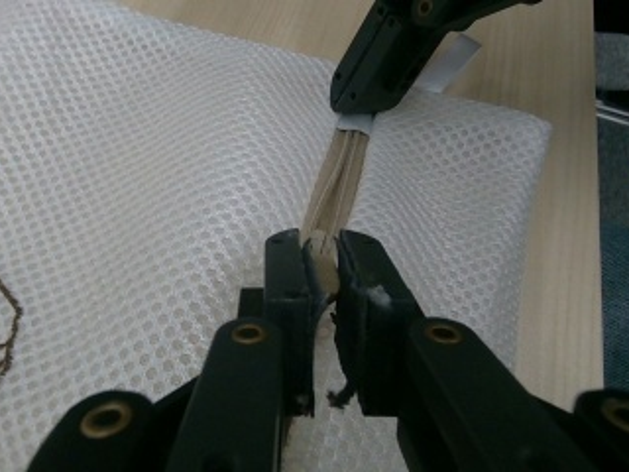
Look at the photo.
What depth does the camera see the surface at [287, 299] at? 7.5 centimetres
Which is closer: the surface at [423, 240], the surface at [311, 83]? the surface at [423, 240]
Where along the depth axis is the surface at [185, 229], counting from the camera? 14.3 centimetres
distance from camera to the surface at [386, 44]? 14.3 centimetres
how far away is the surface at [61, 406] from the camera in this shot 11.5 centimetres
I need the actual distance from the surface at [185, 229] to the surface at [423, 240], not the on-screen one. 8.2 centimetres
